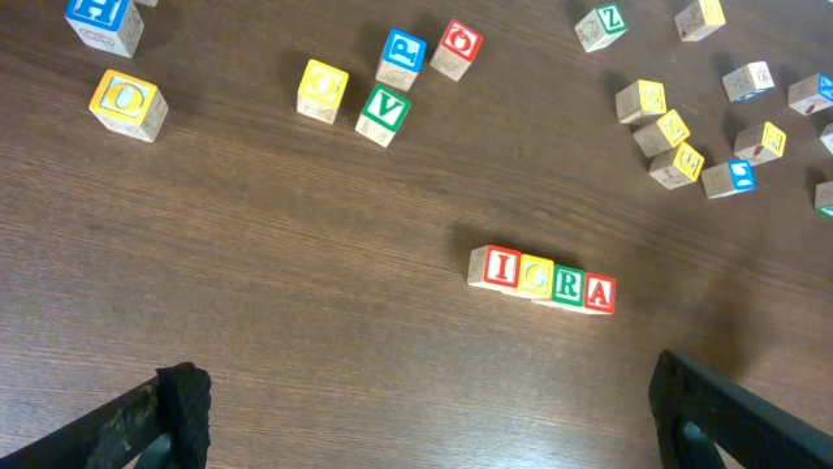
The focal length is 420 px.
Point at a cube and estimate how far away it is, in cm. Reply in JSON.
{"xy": [128, 106], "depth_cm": 26.6}
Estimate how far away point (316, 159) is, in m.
0.33
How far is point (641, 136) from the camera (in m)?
0.42
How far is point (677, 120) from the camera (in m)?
0.41
